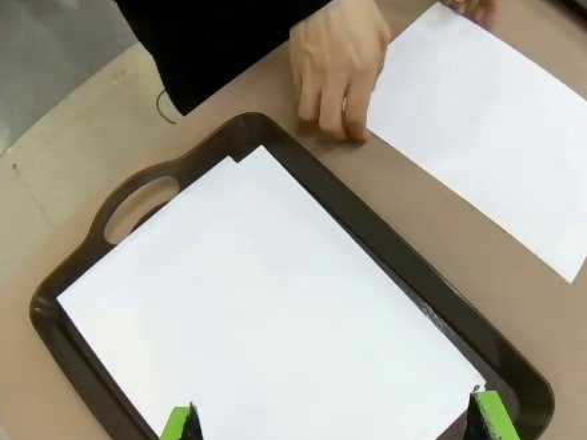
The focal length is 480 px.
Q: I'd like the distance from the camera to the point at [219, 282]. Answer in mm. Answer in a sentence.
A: The distance from the camera to the point at [219, 282] is 412 mm.
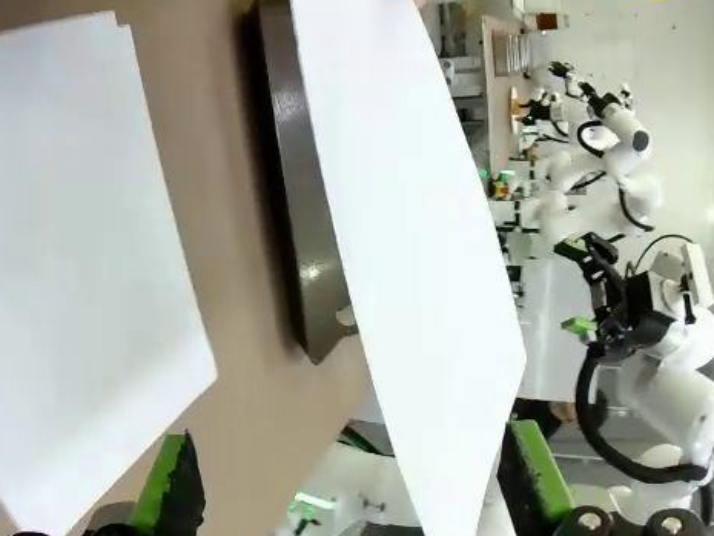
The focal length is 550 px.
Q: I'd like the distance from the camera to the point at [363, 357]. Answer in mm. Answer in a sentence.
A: The distance from the camera to the point at [363, 357] is 802 mm.
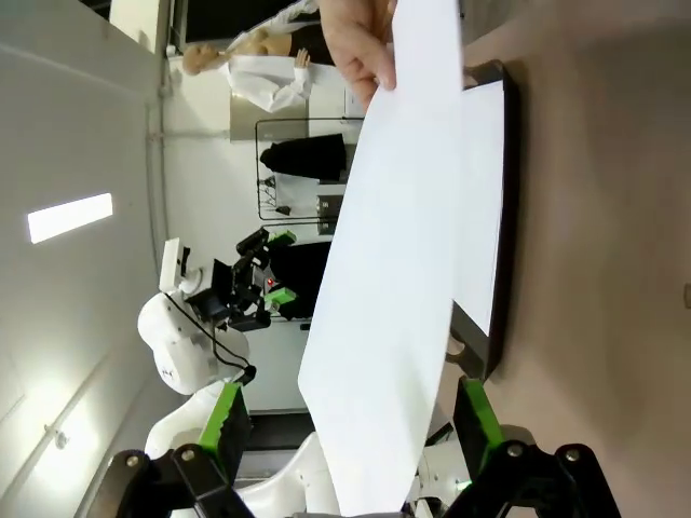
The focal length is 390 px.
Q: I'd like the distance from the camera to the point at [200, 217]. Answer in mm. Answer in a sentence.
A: The distance from the camera to the point at [200, 217] is 3975 mm.
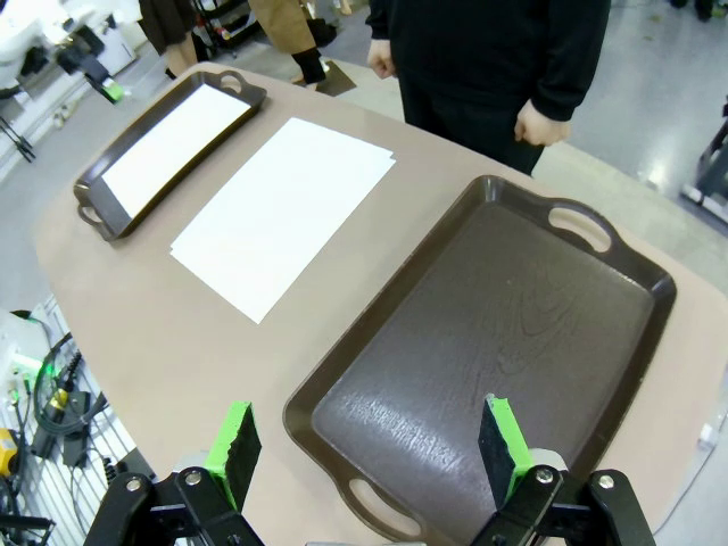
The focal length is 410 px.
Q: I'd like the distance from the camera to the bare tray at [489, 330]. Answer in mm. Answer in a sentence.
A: The distance from the camera to the bare tray at [489, 330] is 419 mm.
